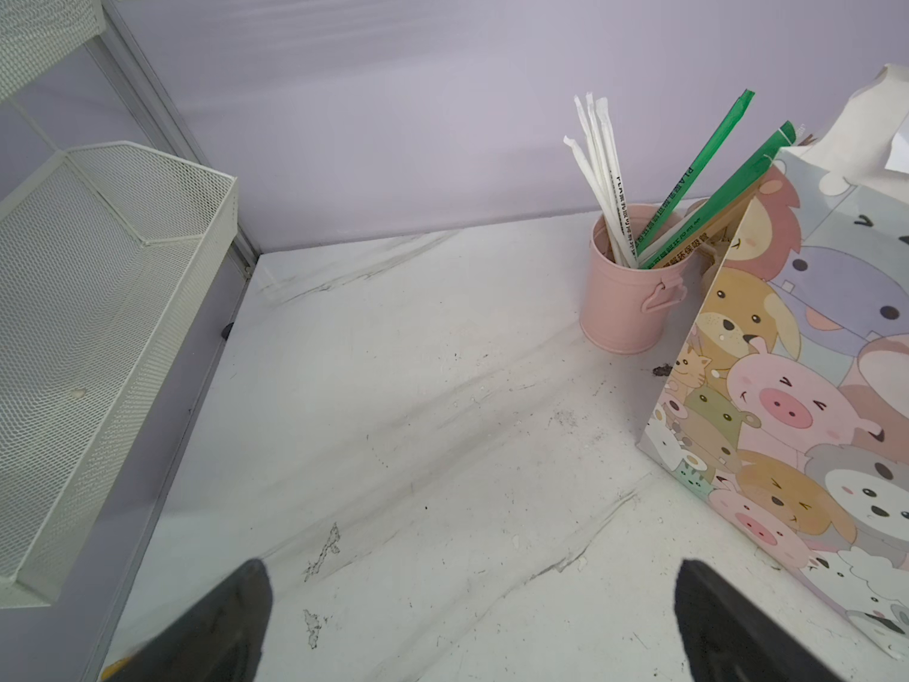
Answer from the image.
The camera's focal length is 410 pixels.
Q: How far off is the pink mug from the hand's fingertips in inches? Tell me briefly.
A: The pink mug lies roughly 13.4 inches from the fingertips.
Q: Say whether the cartoon-printed paper bag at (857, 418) is left of the gripper. True or false?
A: False
Q: What forward advance puts the fingertips level with the cartoon-printed paper bag in inches? Answer in a sentence.
A: The approach depth from the fingertips to the cartoon-printed paper bag is about 3.9 inches.
